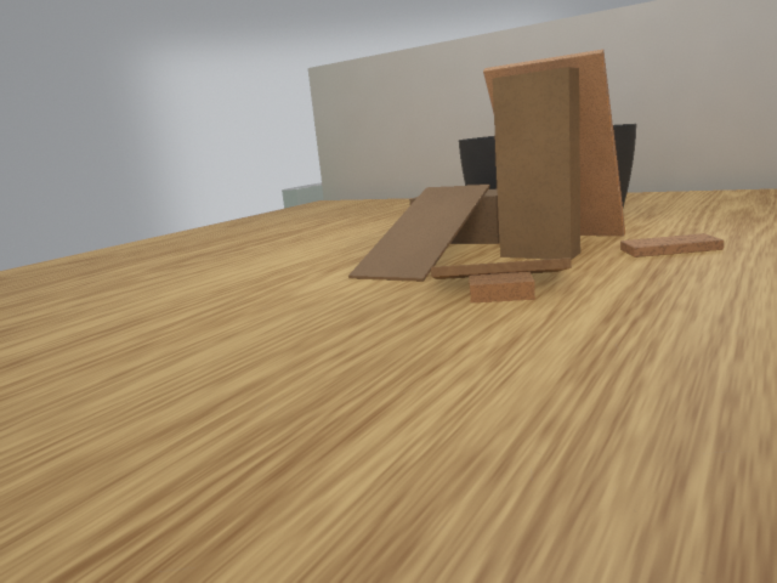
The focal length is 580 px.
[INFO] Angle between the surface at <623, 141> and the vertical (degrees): 4 deg
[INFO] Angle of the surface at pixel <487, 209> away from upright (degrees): 0 deg
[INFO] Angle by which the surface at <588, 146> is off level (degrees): 63 deg
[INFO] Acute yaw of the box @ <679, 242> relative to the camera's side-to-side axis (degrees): 1 deg
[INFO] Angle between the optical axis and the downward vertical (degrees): 75 deg
